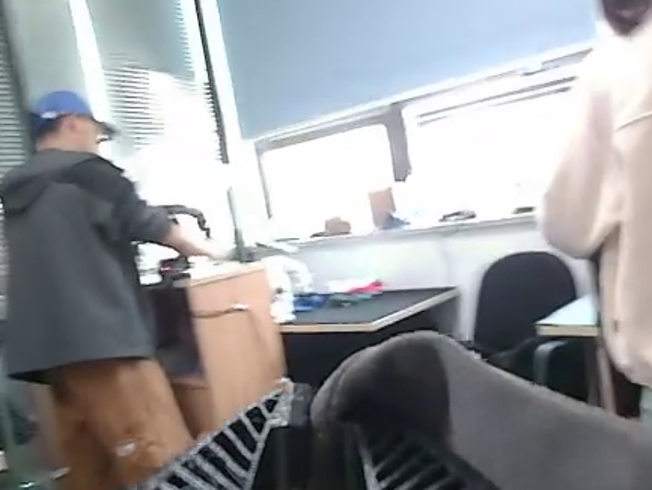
**Please identify which of point (x=621, y=379) and point (x=497, y=335) is nearest the camera.**
point (x=621, y=379)

**What's the camera depth reading for point (x=649, y=335)?**
around 1.06 m

**What's the depth to point (x=389, y=300)?**
around 2.47 m

**Is point (x=214, y=263) or point (x=294, y=201) the nearer one?**
point (x=214, y=263)

**What's the 3D distance point (x=214, y=263) to point (x=649, y=335)?**
around 1.41 m

**Estimate depth: point (x=42, y=204).**
around 1.76 m

**how far between point (x=389, y=300) and point (x=42, y=204)**
around 1.22 m

